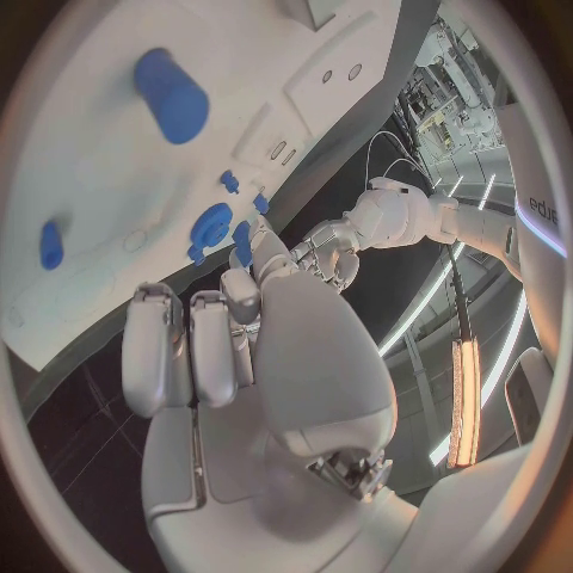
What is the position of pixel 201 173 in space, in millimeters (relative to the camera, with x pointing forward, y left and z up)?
(121, 72, 81)

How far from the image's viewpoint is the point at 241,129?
0.114 metres

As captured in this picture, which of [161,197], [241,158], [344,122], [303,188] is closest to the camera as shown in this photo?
[161,197]

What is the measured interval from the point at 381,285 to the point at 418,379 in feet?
5.283

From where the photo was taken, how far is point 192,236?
0.596ft

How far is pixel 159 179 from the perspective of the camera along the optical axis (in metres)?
0.089

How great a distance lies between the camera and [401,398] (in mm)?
1902

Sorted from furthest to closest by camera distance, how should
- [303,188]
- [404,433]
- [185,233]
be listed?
[404,433] > [303,188] > [185,233]

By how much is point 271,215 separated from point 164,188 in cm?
33.9

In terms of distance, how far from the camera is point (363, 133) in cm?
35.0

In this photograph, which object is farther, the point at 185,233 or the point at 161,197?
the point at 185,233

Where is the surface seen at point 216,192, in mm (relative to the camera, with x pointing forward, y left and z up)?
(163, 73, 85)

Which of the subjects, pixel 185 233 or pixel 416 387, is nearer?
pixel 185 233

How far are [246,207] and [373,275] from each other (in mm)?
1125

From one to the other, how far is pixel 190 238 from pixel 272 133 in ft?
0.468

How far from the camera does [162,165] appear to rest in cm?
8.3

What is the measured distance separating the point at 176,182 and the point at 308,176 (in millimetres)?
346

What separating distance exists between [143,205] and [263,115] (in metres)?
0.117

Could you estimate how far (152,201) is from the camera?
97 mm

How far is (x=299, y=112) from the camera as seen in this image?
0.138 m

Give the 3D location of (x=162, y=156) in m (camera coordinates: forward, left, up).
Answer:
(0.079, 0.081, 0.071)

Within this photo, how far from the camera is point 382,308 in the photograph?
3.665ft

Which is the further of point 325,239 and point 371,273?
point 371,273
